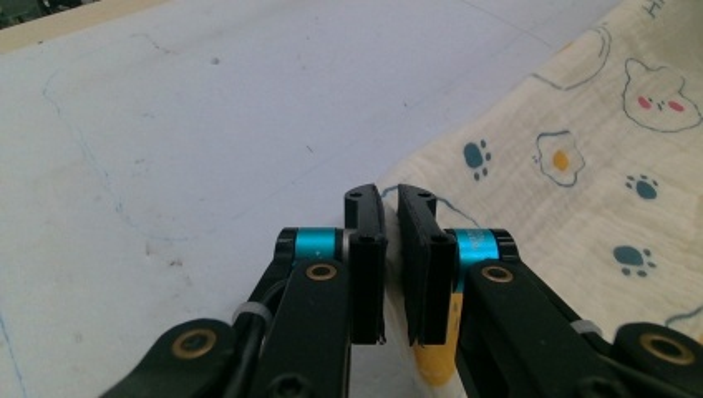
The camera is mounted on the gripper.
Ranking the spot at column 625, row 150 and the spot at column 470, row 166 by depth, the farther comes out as the spot at column 625, row 150.
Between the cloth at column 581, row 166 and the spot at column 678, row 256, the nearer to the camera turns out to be the spot at column 678, row 256.
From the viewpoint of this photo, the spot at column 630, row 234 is 7 in away.
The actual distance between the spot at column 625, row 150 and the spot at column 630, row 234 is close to 2 in.
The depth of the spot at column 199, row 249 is 6 in.
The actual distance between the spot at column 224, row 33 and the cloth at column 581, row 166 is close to 9 in.
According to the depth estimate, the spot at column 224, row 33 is 10 in from the camera.
